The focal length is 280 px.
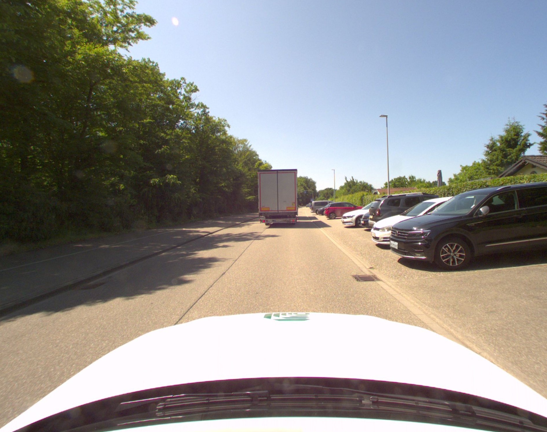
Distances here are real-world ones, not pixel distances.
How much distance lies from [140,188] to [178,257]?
44.1ft

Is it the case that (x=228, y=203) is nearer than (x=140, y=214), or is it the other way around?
(x=140, y=214)

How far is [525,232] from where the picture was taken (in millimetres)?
5768

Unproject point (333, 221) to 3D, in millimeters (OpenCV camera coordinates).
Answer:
(4455, 428, 20726)

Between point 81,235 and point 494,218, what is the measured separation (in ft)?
49.5

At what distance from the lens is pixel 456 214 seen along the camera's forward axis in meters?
5.89

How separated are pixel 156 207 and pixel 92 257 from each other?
13192mm

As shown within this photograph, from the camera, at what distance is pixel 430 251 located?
19.2 ft

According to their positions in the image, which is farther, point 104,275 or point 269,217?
point 269,217

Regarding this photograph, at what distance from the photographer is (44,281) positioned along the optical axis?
20.0ft

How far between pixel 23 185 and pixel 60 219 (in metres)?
2.93

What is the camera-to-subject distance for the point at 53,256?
885 centimetres

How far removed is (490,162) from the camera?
35.7 metres

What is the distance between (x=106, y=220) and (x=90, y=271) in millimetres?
9474

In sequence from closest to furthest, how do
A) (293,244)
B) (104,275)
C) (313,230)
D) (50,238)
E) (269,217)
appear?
(104,275), (293,244), (50,238), (313,230), (269,217)

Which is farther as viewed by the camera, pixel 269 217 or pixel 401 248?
pixel 269 217

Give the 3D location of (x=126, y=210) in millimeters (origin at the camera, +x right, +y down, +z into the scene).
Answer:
(-9202, -341, 18074)

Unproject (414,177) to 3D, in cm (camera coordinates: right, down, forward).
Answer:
(2654, -725, 5198)

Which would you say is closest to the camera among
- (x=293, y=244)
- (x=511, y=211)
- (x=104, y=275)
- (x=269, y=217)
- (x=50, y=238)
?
(x=511, y=211)

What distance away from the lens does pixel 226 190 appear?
3953 cm

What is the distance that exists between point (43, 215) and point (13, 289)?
709 centimetres

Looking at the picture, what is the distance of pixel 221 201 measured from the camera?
138ft

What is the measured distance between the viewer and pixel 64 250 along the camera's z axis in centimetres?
995
